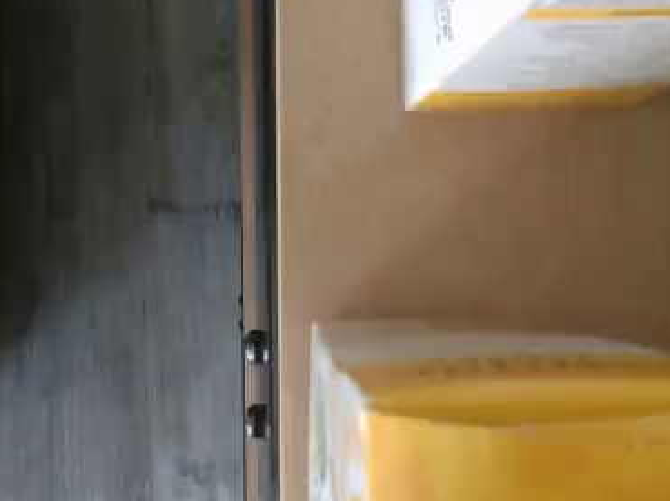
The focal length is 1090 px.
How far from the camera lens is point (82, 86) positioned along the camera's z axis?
3.160 ft

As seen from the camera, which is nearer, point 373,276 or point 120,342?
point 373,276

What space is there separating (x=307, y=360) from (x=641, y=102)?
0.10 meters

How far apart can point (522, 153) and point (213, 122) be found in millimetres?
744

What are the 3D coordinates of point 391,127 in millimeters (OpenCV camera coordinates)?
(13, -28, 250)

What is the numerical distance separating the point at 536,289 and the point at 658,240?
0.03m

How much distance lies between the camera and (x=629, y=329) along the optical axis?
0.25 meters

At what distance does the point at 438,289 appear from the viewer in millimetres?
250

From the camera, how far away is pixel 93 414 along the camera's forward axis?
955 millimetres

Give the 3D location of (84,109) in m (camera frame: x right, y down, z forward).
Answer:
(-0.224, -0.126, 0.963)

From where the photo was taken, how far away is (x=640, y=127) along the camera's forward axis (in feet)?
0.83

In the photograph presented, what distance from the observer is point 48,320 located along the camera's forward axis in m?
0.95

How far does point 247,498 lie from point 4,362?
0.24 m

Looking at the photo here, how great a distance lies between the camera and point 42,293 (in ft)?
3.13

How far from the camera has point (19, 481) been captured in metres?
0.95

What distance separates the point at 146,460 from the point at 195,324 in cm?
12.7

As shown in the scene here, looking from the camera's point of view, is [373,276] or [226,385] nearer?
[373,276]

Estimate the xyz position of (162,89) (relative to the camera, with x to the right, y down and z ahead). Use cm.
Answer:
(-15.5, -14.4, 97.0)

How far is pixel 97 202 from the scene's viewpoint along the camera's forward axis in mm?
961

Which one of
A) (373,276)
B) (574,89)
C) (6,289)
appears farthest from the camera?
(6,289)

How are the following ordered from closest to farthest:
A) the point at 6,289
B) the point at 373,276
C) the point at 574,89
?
the point at 574,89 → the point at 373,276 → the point at 6,289

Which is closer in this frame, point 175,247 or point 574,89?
point 574,89
